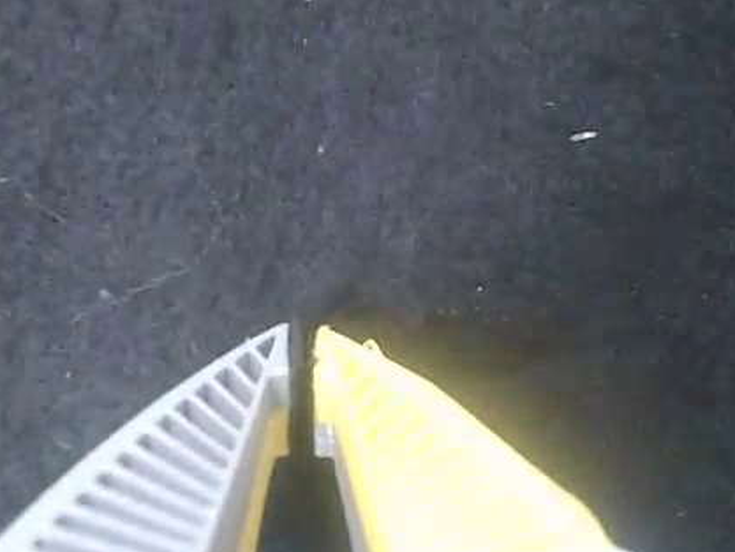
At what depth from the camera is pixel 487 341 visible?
0.141 m

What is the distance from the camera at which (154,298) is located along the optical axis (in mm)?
140

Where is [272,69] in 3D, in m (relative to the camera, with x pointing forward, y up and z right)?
(0.140, 0.037, -0.017)

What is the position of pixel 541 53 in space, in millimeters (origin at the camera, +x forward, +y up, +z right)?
(141, 40, 31)

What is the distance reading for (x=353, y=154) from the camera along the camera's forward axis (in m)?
0.141

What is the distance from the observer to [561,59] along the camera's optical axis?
0.463 ft

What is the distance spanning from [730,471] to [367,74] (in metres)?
0.094

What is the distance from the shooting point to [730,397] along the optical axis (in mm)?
142

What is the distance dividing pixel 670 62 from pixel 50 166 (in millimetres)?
111

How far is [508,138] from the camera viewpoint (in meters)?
0.141

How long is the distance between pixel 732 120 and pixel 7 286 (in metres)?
0.131

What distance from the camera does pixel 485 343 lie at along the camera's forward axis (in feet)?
0.464

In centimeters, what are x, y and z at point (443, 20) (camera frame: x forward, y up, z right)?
(14.1, 4.6, 1.4)

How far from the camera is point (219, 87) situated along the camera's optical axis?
0.140 m

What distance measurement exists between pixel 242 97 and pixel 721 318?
0.306 ft

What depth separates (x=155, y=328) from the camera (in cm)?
14.0

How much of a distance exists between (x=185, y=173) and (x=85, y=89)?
0.023 m

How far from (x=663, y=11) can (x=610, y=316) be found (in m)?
0.056
